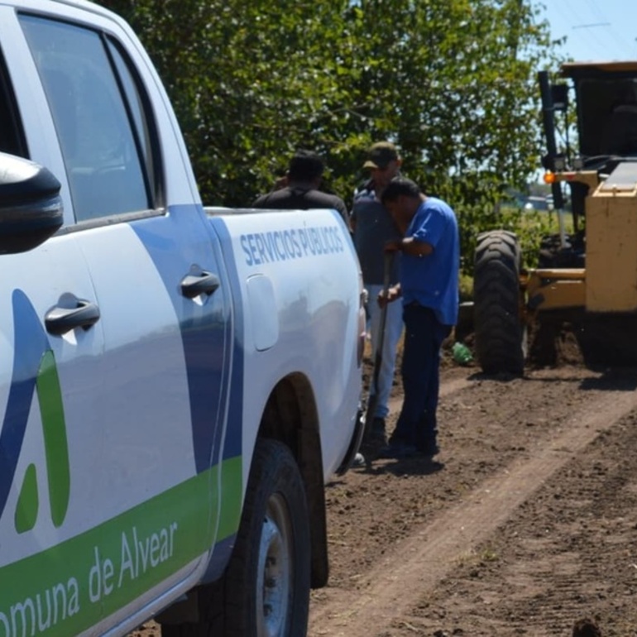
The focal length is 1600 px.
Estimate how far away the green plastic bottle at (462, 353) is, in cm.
1486.3
